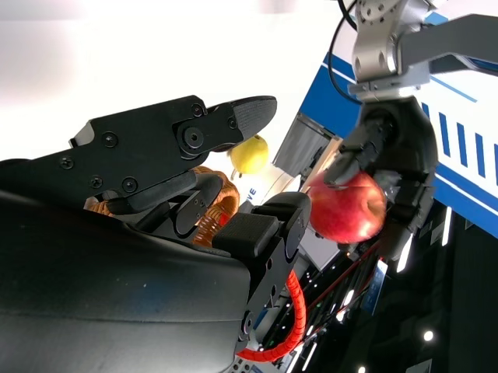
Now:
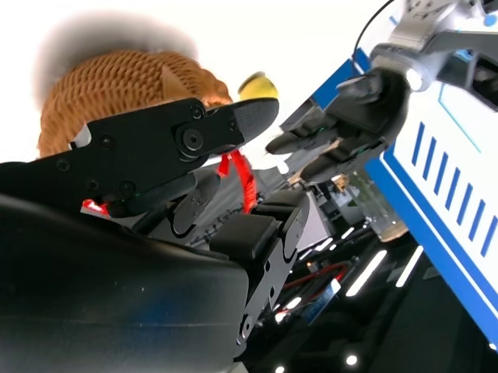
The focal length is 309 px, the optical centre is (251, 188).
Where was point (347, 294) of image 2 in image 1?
[398, 271]
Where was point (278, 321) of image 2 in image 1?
[340, 320]
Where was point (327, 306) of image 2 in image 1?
[382, 289]
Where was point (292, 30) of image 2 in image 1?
[256, 80]
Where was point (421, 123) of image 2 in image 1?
hidden
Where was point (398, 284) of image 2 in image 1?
[443, 243]
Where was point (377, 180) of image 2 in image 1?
hidden
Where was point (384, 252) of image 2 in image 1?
hidden
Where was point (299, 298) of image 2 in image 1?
[352, 291]
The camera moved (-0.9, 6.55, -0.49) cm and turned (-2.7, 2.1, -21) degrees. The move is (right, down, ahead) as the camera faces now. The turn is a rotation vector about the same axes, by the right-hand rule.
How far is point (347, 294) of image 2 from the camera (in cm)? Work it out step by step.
Match in image 1: (398, 271)
Lens distortion: small
With the camera's turn undone = (398, 271) rotated by (2.7, -2.1, 21) degrees = (347, 298)
Shift in y = 298 − 294 = 4 px, too small to triangulate
Estimated depth ≈ 504.3 cm
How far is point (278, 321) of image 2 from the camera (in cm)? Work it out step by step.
Match in image 1: (340, 320)
Lens distortion: small
With the camera's turn undone = (340, 320) rotated by (2.7, -2.1, 21) degrees = (277, 323)
Shift in y = 323 − 321 = 2 px, too small to triangulate
Estimated depth ≈ 541.5 cm
